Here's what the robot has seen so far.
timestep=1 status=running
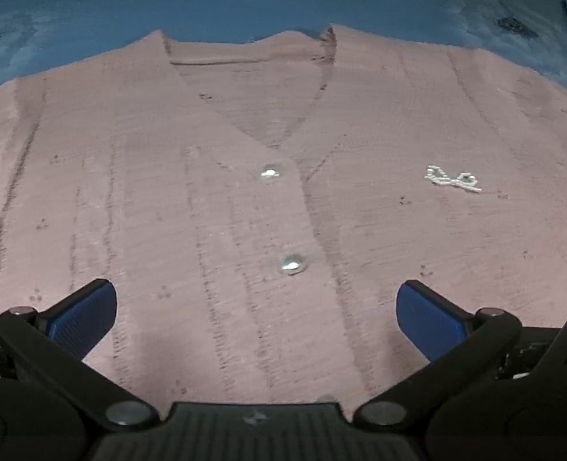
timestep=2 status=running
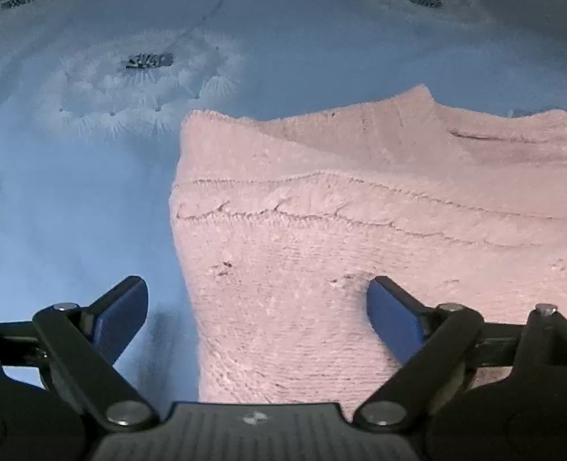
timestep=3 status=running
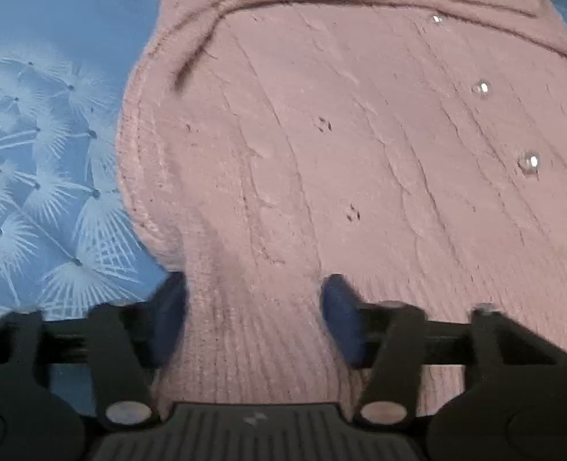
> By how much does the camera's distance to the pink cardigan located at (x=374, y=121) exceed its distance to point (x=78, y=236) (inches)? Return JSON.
{"answer_in": 2.4}
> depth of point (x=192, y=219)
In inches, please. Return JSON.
{"answer_in": 6.2}
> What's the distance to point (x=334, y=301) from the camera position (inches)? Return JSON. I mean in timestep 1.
{"answer_in": 8.1}
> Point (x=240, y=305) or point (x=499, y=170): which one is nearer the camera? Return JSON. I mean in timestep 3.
{"answer": "point (x=240, y=305)"}
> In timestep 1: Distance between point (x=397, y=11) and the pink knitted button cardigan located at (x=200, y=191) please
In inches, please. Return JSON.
{"answer_in": 12.0}
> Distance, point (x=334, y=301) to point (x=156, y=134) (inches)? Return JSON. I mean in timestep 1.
{"answer_in": 6.2}
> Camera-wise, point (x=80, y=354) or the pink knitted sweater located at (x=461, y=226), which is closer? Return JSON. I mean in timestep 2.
{"answer": "point (x=80, y=354)"}
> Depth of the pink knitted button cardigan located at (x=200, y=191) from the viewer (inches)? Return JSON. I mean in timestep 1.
{"answer_in": 9.7}
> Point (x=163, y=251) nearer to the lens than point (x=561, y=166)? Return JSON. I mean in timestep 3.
{"answer": true}
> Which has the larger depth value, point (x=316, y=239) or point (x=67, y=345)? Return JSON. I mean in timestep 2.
{"answer": "point (x=316, y=239)"}
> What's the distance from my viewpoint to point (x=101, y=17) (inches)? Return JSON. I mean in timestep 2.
{"answer_in": 16.4}
